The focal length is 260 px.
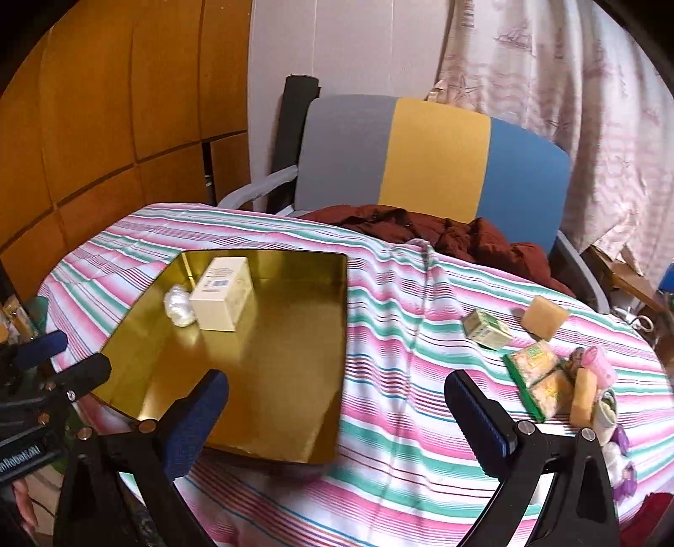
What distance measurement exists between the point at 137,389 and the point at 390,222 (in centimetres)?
70.8

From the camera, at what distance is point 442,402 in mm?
244

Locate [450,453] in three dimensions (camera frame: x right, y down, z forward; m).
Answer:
(0.110, 0.154, 0.199)

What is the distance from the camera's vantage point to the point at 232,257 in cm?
34.9

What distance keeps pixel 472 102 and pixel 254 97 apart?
115.6cm

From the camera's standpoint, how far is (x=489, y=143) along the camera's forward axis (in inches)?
28.01

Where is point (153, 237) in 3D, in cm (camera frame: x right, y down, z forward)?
(-46.0, -14.3, 52.3)

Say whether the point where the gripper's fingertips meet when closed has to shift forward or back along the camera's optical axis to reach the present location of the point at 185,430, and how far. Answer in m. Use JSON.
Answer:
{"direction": "back", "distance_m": 0.063}

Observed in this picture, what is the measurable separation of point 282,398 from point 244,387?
1.72 inches

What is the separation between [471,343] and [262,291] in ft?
0.97

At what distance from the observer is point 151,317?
298 millimetres

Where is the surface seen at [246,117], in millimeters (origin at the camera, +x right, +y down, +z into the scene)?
(-527, -1040, 1196)

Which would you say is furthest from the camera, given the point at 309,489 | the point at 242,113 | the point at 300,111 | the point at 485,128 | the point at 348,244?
the point at 242,113

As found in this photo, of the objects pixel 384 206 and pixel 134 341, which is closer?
pixel 134 341

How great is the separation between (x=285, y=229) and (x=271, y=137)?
43.41 inches

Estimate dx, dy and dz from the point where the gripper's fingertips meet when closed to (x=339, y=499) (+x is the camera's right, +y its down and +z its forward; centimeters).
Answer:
(0.2, 13.3, 3.6)

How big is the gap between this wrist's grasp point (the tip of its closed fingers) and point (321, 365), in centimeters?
15.7

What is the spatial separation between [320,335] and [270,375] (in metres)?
0.08

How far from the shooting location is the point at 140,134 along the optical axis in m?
0.65

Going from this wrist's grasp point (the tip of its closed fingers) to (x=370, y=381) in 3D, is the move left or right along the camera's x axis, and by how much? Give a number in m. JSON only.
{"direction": "right", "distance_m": 0.034}

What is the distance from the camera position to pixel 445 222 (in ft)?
2.77

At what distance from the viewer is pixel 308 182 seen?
1.04 m

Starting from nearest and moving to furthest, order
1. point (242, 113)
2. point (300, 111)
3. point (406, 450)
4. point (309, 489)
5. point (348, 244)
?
point (309, 489) < point (406, 450) < point (348, 244) < point (300, 111) < point (242, 113)

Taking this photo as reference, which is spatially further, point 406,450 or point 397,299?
point 397,299

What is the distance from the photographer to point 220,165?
1.15m

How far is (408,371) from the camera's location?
0.27m
